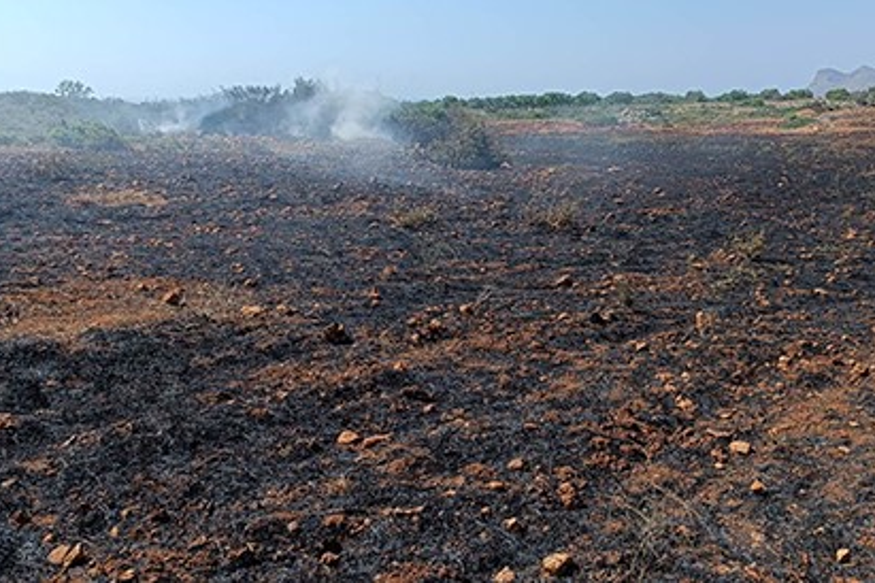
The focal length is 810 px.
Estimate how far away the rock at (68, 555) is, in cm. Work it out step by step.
Edges: (47, 558), (85, 554)
Actual size ≈ 13.9 cm
Apparent size = √((85 − 47)² + (558 − 554)²) = 38 px
Distance = focal length × actual size / apparent size = 810 × 13.9 / 38 = 296.3 cm
